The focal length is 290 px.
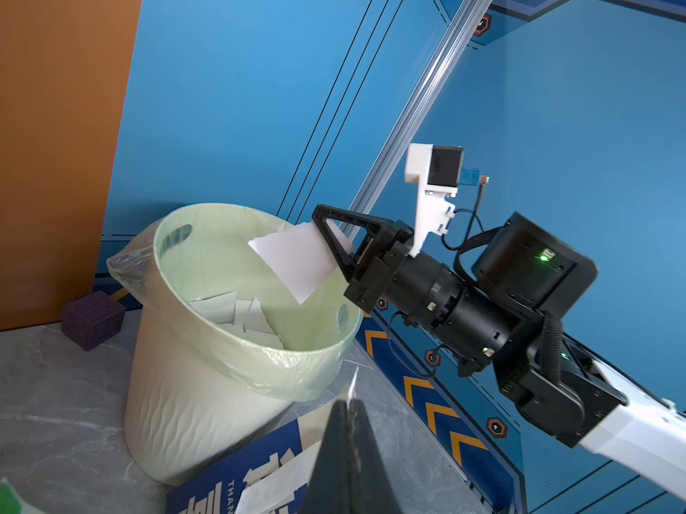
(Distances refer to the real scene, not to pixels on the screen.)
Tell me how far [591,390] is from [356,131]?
0.631 m

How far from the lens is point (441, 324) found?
0.828ft

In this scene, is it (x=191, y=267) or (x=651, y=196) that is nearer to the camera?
(x=191, y=267)

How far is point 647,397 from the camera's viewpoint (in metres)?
0.244

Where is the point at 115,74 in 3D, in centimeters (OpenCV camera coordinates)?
(-27.7, -20.9, 35.5)

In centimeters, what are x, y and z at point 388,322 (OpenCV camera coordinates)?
(13.4, 17.9, 84.4)

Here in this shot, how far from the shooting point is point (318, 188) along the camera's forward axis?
735 mm

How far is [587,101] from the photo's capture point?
0.547m

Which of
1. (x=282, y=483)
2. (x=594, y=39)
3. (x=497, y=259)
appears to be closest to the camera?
(x=497, y=259)

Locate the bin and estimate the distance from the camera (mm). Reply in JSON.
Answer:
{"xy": [196, 370], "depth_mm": 281}

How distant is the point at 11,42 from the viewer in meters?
0.292

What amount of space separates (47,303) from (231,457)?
0.395m

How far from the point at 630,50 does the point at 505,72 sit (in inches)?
8.12

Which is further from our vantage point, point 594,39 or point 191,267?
point 594,39

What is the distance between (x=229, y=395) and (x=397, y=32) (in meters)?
0.681

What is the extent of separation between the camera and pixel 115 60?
1.138 feet

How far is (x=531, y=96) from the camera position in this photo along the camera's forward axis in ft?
1.984

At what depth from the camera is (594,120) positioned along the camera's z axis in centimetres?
54.2
